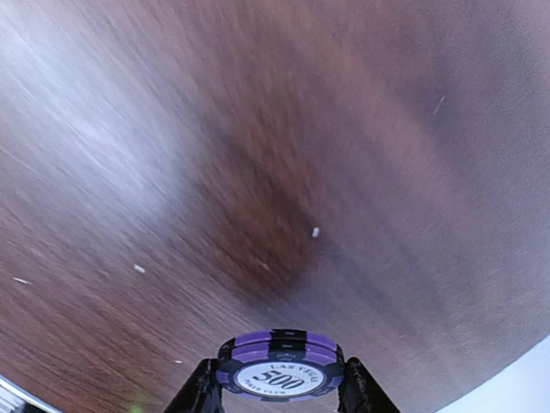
<question>From where this photo was taken, how far away is pixel (280, 395)?
[A] 14.3 centimeters
[B] 9.2 centimeters</question>
<answer>B</answer>
<question>Depth to pixel (122, 134), please.
[A] 4.2 centimeters
[B] 8.1 centimeters</question>
<answer>B</answer>
<question>Is pixel (400, 352) out past 7 centimeters from the camera?
[A] Yes
[B] No</question>
<answer>A</answer>
<question>Given 6 centimeters, is pixel (206, 365) nearer the camera than that?
[A] Yes
[B] No</question>
<answer>B</answer>
<question>How far into the scene is pixel (478, 251), counting from the camera?
[A] 12.2 centimeters
[B] 26.1 centimeters</question>
<answer>A</answer>
<question>the camera and pixel (352, 22) more than 10 centimeters apart?
[A] No
[B] Yes</question>
<answer>A</answer>
